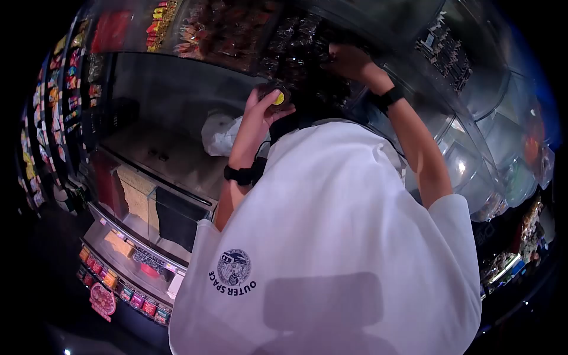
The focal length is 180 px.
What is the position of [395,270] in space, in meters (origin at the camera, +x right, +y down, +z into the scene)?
(0.106, 0.080, 0.148)

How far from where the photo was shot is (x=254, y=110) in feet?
1.01

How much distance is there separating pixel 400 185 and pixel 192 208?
1.01 meters

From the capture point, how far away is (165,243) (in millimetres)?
1101

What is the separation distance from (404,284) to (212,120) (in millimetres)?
1363

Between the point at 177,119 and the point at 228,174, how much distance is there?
1.32 metres

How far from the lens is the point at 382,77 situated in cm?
25.8

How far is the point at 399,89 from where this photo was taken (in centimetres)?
55.1

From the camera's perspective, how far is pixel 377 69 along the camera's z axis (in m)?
0.26

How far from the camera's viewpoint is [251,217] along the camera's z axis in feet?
0.77

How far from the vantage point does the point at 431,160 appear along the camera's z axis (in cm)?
24.9

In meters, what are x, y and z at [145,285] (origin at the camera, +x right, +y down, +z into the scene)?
(-1.052, 0.688, 0.868)

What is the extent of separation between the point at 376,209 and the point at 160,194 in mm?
1130

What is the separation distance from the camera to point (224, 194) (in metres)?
0.36

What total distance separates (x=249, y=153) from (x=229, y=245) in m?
0.20

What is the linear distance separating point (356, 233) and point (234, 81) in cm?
143.8

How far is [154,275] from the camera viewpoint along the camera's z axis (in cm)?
89.9

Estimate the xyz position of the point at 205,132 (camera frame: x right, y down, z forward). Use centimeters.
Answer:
(-59.1, -41.1, 114.0)
